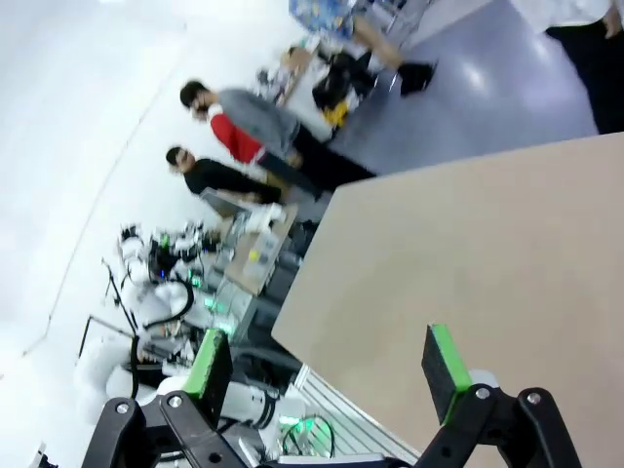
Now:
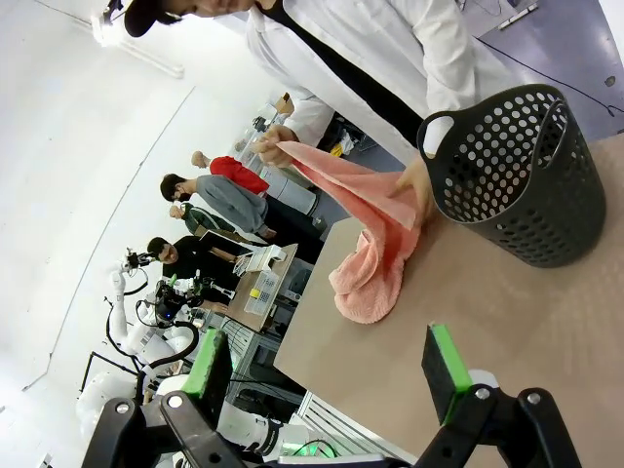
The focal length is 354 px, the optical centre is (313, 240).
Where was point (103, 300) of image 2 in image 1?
[101, 262]
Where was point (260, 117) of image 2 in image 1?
[263, 72]
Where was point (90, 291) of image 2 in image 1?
[88, 252]
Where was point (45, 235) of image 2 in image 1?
[43, 196]
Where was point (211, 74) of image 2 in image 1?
[213, 30]
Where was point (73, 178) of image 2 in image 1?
[71, 138]
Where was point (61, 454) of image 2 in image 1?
[61, 417]
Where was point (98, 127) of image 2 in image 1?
[97, 85]
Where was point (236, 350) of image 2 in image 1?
[234, 314]
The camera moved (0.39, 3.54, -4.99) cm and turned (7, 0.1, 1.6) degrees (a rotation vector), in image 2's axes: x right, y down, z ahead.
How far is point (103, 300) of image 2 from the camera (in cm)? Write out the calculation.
In image 1: (101, 262)
Lens distortion: too large to triangulate
Depth by eye: about 354.8 cm
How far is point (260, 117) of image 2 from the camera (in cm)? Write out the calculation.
In image 1: (263, 72)
Lens distortion: too large to triangulate
Depth by eye: about 444.6 cm
